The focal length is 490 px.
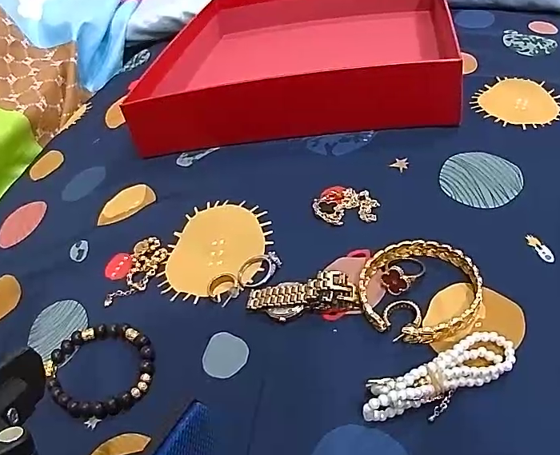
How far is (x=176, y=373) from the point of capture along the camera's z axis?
0.23m

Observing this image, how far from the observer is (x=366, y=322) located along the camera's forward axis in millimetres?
224

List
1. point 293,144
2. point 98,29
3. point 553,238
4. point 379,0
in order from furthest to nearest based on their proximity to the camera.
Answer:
point 98,29, point 379,0, point 293,144, point 553,238

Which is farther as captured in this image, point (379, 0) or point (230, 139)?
point (379, 0)

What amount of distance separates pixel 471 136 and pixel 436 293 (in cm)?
13.1

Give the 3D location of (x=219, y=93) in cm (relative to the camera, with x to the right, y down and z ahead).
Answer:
(-4.3, -8.9, 32.4)

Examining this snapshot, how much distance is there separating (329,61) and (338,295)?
0.26 m

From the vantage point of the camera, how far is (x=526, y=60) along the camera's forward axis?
37.0cm

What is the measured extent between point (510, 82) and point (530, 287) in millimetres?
204

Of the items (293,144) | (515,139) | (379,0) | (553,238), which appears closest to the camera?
(553,238)

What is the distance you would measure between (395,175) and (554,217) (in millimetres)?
97

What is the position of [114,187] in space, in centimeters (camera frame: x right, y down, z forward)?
(-12.5, -3.0, 35.6)

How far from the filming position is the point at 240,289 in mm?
257

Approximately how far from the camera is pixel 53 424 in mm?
224

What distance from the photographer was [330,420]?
7.61 inches

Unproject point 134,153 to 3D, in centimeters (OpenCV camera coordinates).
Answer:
(-11.9, -5.9, 38.5)

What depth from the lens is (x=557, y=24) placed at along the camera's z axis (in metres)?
0.42

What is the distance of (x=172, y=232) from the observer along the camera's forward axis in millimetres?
302

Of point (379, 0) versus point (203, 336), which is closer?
point (203, 336)

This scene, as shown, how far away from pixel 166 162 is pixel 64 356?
16.3cm

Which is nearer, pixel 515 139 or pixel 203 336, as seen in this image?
pixel 203 336

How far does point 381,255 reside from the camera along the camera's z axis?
9.55 inches

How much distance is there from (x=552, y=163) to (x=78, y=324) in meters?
0.30
